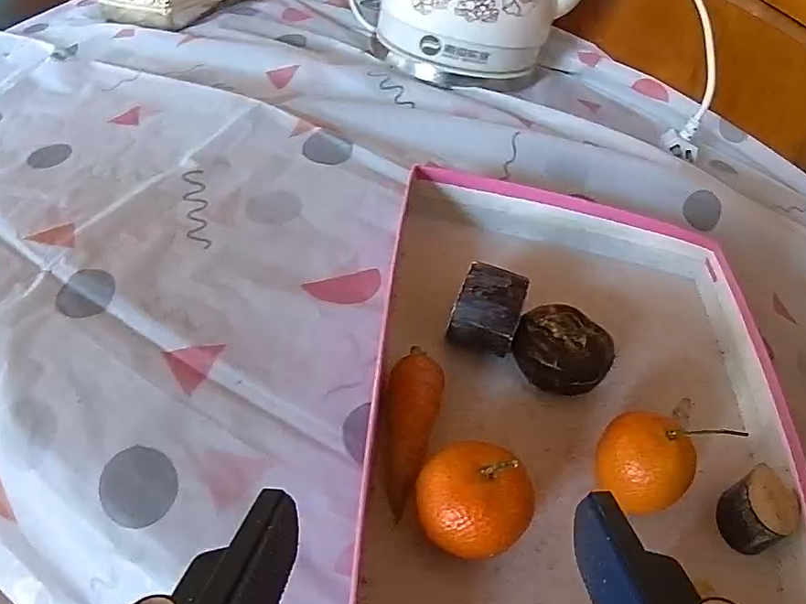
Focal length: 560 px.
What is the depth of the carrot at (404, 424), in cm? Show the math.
Real size ~ 5.5 cm
Opposite edges: (387, 496), (423, 352)
Size in the image = sqrt((423 - 387)**2 + (496 - 352)**2) = 148 px
Depth = focal length * real size / size in the image = 560 * 5.5 / 148 = 20.8 cm
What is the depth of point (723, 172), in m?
0.454
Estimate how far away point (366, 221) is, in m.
0.295
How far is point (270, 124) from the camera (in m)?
0.330
